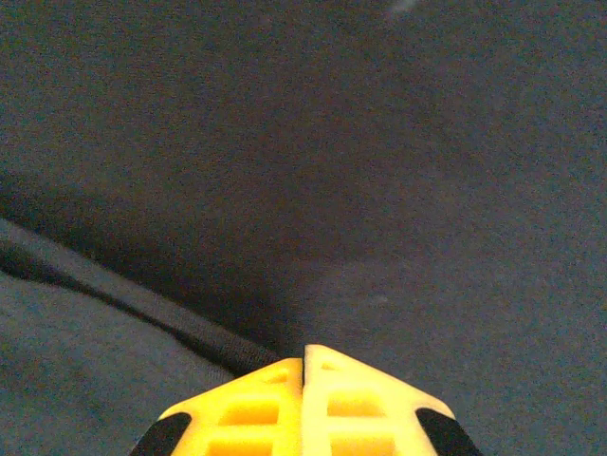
Input: distance camera pixel (560, 322)
[meters]
Output: 0.119
Input: Pixel (487, 87) to pixel (464, 102), how far in meters?
Output: 0.007
Input: Give me the range from the camera to pixel (89, 170). [meters]
Output: 0.118
